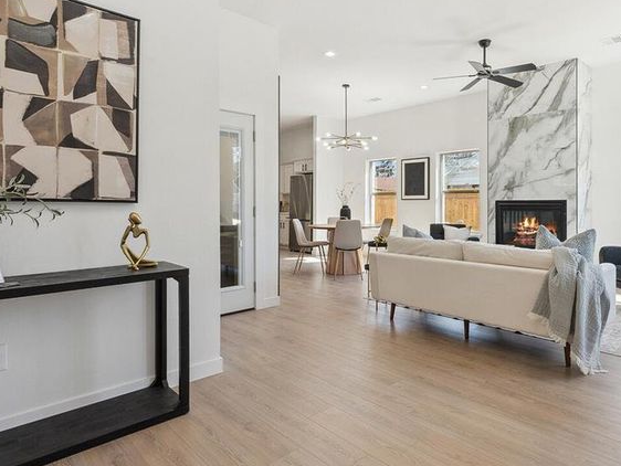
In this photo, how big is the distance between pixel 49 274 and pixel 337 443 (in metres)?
1.69

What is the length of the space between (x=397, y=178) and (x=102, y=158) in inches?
280

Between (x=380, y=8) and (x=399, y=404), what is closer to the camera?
(x=399, y=404)

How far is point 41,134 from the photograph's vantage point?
239 cm

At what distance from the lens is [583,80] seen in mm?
5698

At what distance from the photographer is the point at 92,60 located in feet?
8.30

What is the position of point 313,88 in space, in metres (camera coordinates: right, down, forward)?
(0.07, -2.53, 7.56)

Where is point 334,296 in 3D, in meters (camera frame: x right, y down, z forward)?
(0.33, 0.80, 5.57)

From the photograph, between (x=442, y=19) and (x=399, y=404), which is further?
(x=442, y=19)

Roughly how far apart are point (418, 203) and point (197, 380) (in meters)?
6.42

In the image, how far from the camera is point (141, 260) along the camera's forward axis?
8.40ft

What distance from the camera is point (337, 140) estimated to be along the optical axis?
9.61 metres

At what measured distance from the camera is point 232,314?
4.74 meters

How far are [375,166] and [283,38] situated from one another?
473cm

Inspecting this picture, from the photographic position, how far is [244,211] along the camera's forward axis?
4770 mm

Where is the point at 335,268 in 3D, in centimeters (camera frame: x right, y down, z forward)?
(44, 59, 722)

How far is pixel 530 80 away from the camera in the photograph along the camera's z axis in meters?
6.09

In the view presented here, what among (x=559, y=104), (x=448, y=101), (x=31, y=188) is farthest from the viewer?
(x=448, y=101)

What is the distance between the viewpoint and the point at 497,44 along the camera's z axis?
5146 millimetres

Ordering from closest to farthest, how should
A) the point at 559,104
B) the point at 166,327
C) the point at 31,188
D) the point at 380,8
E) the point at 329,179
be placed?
the point at 31,188 < the point at 166,327 < the point at 380,8 < the point at 559,104 < the point at 329,179

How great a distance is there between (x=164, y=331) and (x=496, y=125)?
19.1 feet

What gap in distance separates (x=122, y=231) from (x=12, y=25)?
45.4 inches
